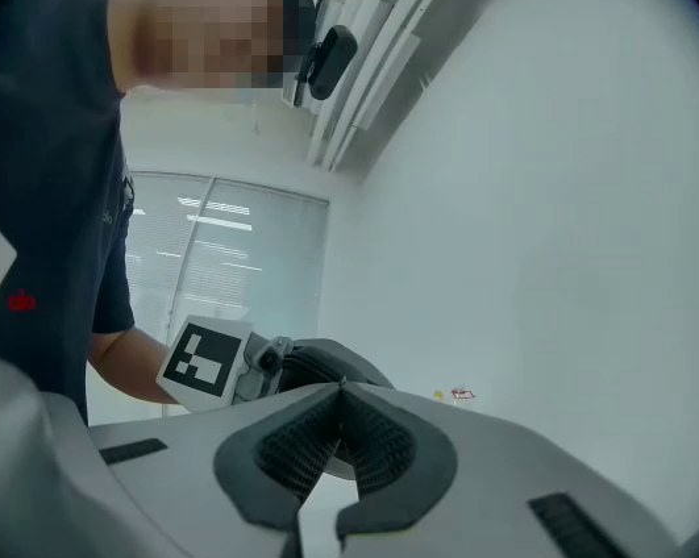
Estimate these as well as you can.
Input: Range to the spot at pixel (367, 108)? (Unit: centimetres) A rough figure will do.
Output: Approximately 129 cm.
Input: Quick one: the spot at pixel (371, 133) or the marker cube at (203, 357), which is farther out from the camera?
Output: The spot at pixel (371, 133) is the farther one.
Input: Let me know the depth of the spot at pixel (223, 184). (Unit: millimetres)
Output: Looks like 1537 mm.
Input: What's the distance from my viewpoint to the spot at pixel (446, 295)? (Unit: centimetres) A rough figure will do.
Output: The depth is 70 cm.
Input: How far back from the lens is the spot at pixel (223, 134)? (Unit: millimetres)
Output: Close to 1607 mm.
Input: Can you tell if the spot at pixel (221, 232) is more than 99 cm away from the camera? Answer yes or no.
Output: yes
